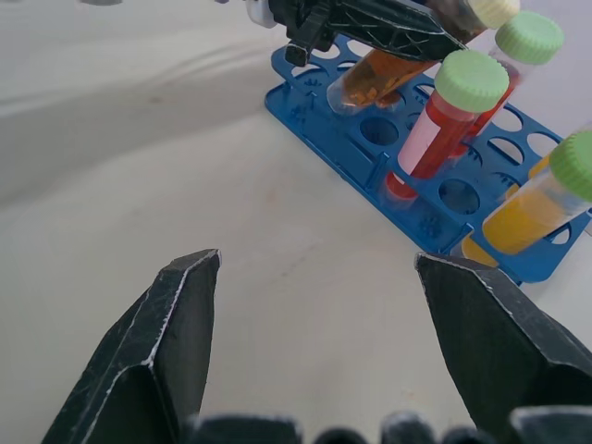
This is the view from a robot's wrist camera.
the green cap at [472, 80] est. width ... 32mm
the green cap at [472, 80] z distance from camera ... 175mm
